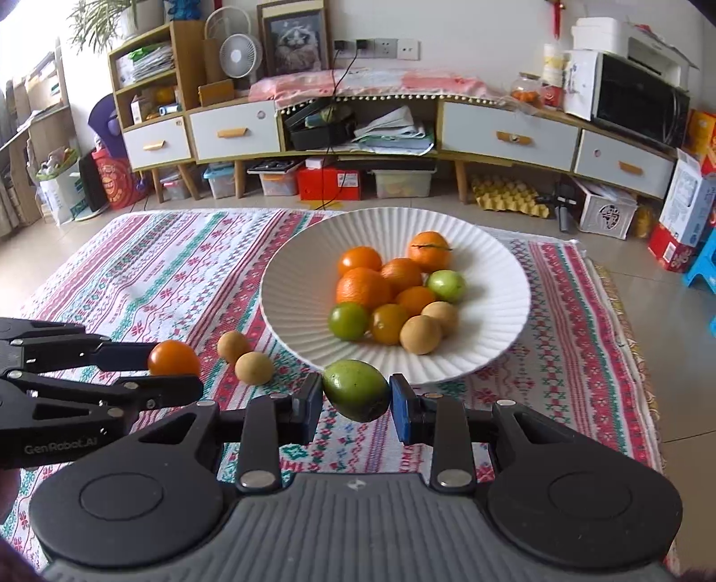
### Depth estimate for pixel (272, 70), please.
1078 mm

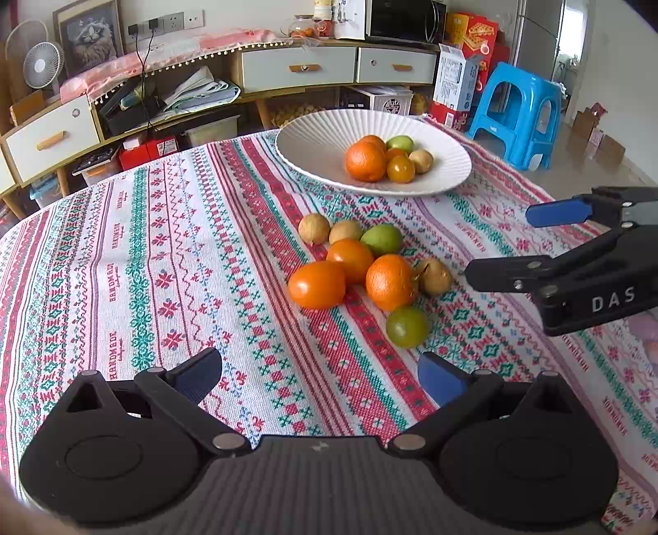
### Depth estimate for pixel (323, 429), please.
153 mm

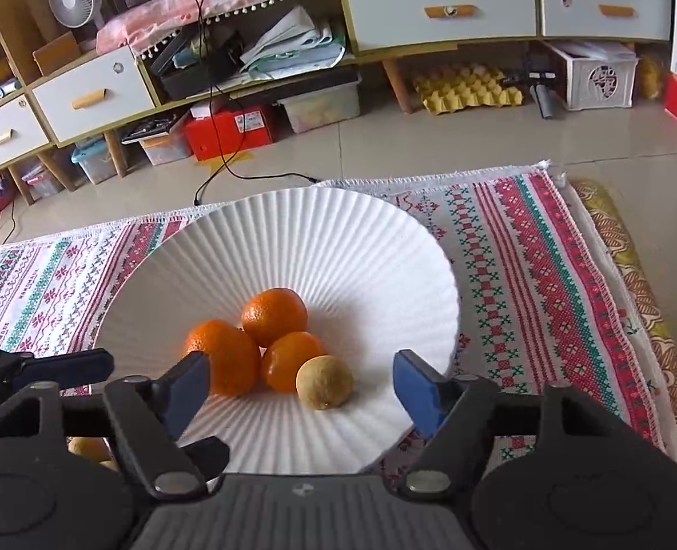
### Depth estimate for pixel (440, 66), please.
1123 mm

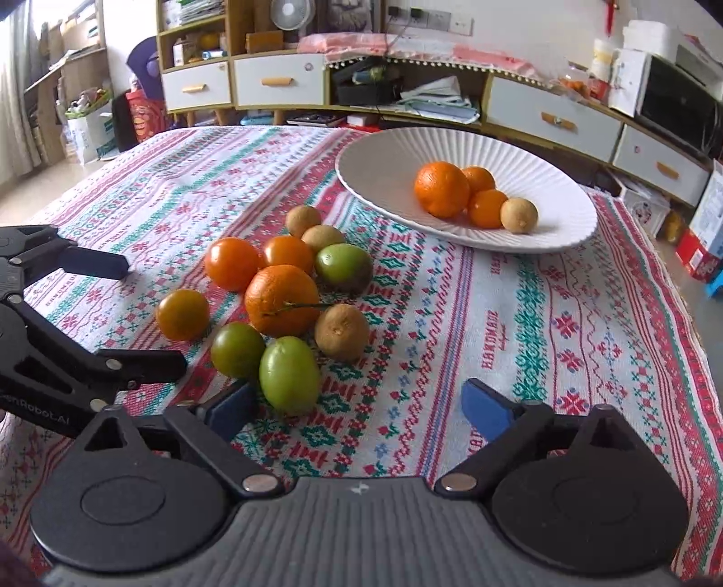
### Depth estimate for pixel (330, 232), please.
211 mm

